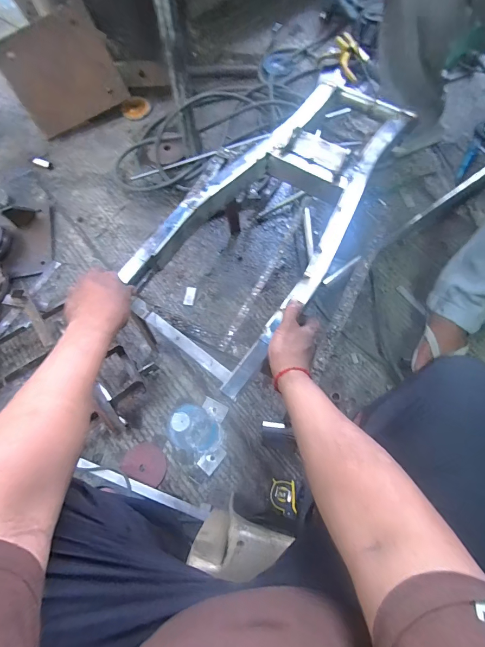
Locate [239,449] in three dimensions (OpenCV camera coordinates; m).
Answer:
(-0.007, 0.282, 0.786)

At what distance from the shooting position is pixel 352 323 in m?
0.88

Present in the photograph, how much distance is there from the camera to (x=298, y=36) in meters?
1.25

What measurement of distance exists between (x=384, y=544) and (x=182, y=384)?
0.62 meters

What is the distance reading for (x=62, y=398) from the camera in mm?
341

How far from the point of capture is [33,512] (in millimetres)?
283

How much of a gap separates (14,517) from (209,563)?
0.32 meters

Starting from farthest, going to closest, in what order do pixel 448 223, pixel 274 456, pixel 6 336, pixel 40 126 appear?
pixel 40 126
pixel 448 223
pixel 6 336
pixel 274 456

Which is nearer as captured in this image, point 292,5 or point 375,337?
point 375,337

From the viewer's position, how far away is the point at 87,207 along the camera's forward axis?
1.04 meters

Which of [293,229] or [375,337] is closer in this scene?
[375,337]

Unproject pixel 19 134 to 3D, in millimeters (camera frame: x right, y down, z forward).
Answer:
(-731, -619, 1150)

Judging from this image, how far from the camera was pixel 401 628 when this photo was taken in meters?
0.21

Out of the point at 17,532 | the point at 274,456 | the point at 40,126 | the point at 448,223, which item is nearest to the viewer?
the point at 17,532

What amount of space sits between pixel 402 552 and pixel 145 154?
1.14 meters

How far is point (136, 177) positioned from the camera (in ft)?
3.45

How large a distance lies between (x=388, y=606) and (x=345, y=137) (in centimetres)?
116.4

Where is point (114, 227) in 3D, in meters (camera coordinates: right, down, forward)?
(-0.373, -0.280, 1.021)

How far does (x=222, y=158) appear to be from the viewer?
70.0 centimetres

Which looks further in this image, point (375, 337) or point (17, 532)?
point (375, 337)

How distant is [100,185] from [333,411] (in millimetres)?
1003

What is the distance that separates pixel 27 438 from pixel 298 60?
1364 millimetres

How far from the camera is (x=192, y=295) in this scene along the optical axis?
0.93 metres
